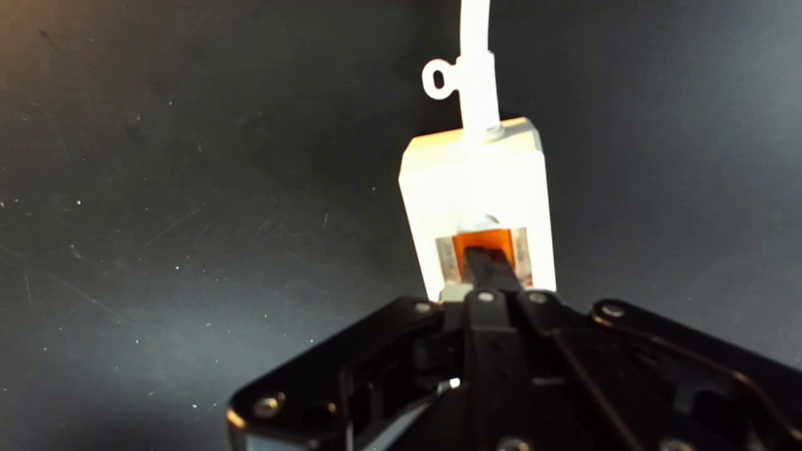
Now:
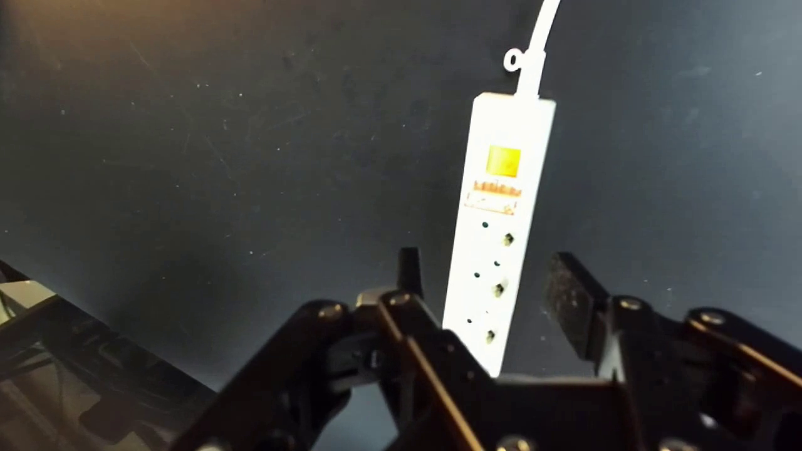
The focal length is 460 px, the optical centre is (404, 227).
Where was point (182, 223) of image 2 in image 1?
[77, 392]
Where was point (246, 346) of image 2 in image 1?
out of view
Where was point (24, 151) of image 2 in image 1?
out of view
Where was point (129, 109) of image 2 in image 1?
out of view
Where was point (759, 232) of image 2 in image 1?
out of view
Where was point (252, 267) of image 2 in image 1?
[204, 422]
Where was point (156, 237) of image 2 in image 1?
[48, 414]
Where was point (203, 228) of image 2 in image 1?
[111, 391]
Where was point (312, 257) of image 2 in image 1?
hidden
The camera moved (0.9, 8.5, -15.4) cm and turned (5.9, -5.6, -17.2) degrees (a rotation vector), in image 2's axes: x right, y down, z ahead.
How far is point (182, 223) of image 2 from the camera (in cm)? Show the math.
Match in image 1: (77, 392)
Lens distortion: small
Without the rotation = (77, 392) rotated by (-5.9, 5.6, 17.2) degrees = (93, 338)
Parallax in y = 338 - 223 = 115 px
Pixels from centre = 338 - 227 = 111 px
Depth = (focal length · move down - pixels from centre · move ahead) / parallax = (460 · 8.5 - 111 · (-15.4)) / 115 = (3910 - (-1709.4)) / 115 = 5619.4 / 115 = 48.9 cm
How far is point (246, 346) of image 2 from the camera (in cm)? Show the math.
Match in image 1: out of view, so can't triangulate
Depth ≈ 51.9 cm
